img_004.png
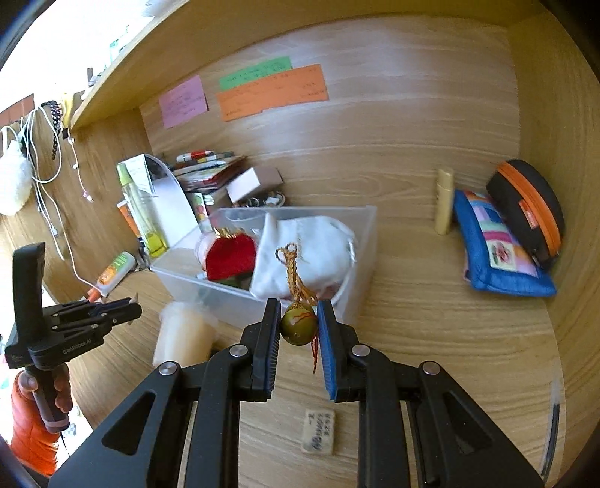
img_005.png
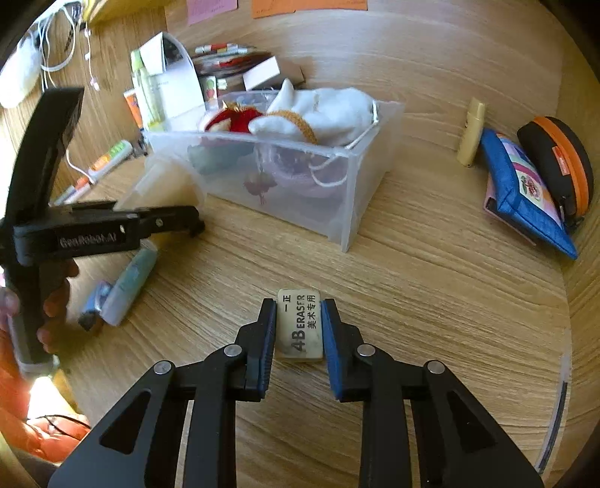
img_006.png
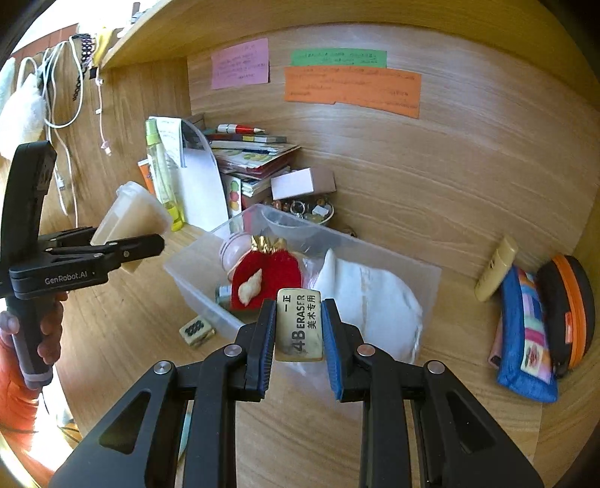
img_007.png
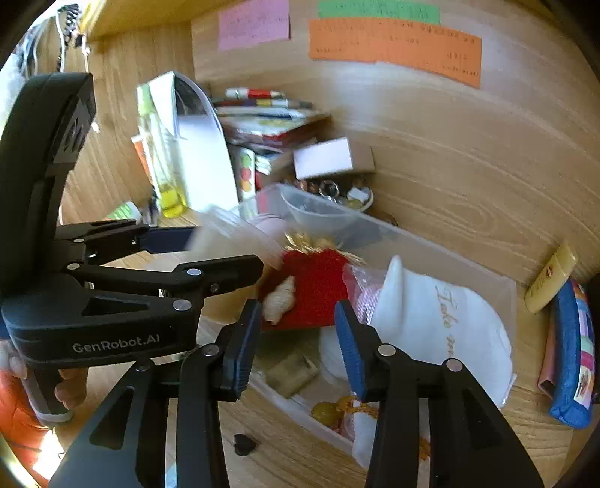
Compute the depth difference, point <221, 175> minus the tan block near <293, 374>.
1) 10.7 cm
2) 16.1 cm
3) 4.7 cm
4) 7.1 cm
1)
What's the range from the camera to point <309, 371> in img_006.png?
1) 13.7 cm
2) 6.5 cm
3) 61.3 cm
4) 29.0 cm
1)
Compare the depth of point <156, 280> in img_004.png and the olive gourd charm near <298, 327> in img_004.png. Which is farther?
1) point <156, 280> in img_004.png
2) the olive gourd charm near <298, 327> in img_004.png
1)
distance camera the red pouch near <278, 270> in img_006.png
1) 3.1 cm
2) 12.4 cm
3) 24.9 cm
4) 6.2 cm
3)
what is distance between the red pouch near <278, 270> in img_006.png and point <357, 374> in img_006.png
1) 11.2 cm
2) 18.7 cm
2)
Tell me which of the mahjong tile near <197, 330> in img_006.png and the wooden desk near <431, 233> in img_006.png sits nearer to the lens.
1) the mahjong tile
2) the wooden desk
1)
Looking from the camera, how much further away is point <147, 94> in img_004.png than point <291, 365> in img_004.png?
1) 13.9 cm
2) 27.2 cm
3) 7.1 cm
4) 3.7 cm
1)
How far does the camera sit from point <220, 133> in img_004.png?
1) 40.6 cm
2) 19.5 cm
1)
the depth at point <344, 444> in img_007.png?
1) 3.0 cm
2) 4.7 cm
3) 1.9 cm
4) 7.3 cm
4)
